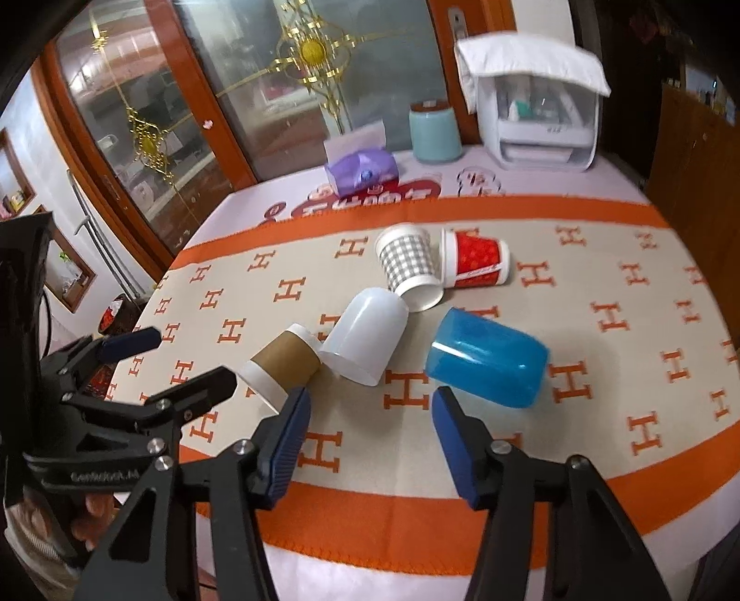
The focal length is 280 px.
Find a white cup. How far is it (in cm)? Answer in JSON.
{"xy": [358, 349], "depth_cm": 25.6}
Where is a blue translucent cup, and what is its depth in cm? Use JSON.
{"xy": [494, 362], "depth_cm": 21.7}
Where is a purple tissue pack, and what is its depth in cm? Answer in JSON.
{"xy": [360, 169], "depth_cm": 51.1}
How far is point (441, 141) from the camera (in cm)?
50.4
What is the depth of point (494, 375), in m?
0.217
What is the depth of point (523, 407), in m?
0.212
